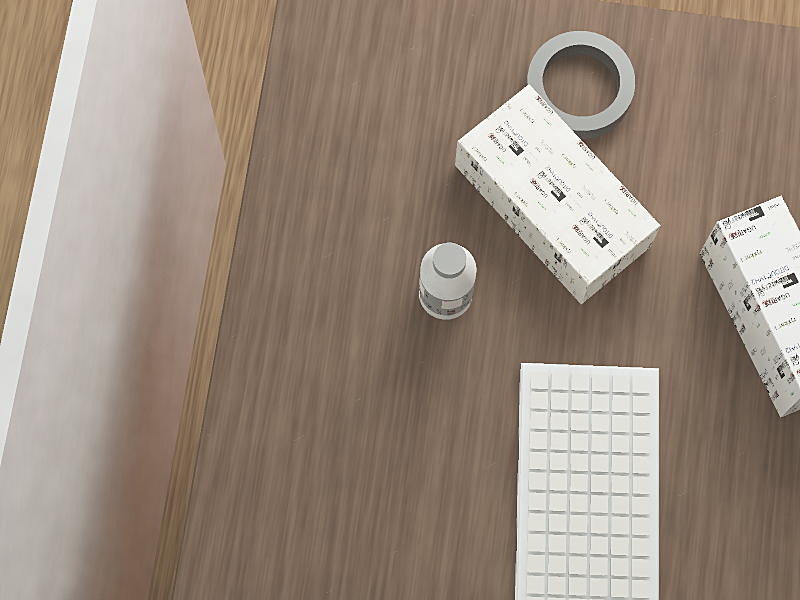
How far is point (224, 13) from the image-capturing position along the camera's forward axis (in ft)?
8.301

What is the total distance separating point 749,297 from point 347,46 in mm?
473

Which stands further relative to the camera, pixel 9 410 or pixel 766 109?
pixel 766 109

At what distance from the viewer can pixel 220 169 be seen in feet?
7.944

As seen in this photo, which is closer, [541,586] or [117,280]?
[541,586]

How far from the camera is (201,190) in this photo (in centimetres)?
227.8

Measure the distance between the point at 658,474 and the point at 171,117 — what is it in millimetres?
693

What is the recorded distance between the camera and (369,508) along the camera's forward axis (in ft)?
5.446

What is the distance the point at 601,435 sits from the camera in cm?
166.3

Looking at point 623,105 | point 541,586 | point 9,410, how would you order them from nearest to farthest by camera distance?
1. point 9,410
2. point 541,586
3. point 623,105

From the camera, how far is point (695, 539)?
1654mm

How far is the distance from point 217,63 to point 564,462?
106.0cm

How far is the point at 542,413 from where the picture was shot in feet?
5.474

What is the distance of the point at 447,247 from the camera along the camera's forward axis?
1.611 metres

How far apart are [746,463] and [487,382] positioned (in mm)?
253

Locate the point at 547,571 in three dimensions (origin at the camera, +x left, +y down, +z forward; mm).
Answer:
(-134, 247, 1631)

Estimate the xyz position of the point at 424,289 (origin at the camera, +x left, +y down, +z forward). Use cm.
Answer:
(-2.3, -1.0, 165.4)

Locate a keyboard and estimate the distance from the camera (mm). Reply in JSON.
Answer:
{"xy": [587, 483], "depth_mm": 1651}
